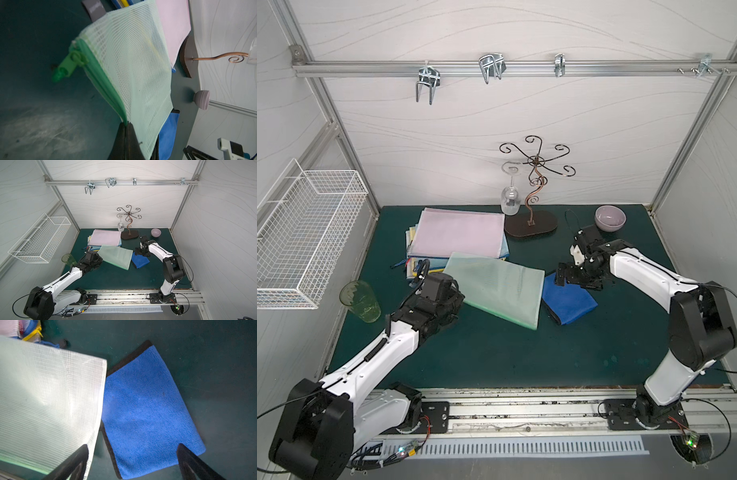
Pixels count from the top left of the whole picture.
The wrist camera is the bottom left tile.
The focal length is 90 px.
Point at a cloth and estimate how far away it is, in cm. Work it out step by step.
Position in the image: (146, 410)
Opposite edges: (116, 366), (164, 467)
Size in the image = √((164 − 116)² + (467 − 366)²) = 112 px
Real size ≈ 18.3 cm
Distance from the camera = focal length × real size / size in the image = 90 × 18.3 / 112 = 14.7 cm
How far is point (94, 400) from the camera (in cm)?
16.9
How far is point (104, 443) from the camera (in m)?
0.201
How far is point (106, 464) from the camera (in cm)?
21.5
